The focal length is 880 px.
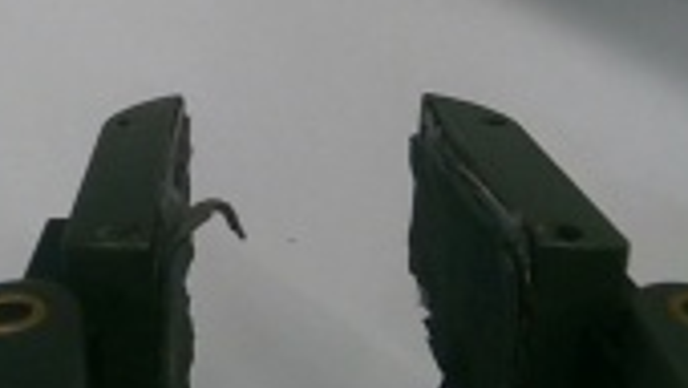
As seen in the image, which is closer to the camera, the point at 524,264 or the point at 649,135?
the point at 524,264

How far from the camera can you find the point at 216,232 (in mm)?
159

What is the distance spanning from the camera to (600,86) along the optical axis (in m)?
0.174

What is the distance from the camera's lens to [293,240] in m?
0.159

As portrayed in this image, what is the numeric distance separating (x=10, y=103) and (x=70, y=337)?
11.4 cm

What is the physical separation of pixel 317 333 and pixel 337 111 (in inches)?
1.69

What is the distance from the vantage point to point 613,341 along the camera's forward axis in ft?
0.255

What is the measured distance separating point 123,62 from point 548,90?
0.272 ft

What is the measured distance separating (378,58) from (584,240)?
0.334 ft

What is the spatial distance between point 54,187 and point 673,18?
125mm

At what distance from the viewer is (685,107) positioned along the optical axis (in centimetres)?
17.3

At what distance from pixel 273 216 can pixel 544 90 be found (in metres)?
0.057

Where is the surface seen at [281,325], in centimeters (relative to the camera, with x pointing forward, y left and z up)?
(15.3, 1.1, -2.2)

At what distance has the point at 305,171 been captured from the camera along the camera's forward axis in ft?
0.540

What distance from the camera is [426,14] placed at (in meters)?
0.179

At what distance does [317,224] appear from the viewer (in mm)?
161

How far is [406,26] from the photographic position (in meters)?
0.178

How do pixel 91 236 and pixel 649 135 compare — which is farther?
pixel 649 135

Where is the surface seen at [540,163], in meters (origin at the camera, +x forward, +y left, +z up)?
(0.091, -0.019, 0.003)

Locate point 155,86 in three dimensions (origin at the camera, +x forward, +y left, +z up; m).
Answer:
(0.170, 0.037, 0.021)
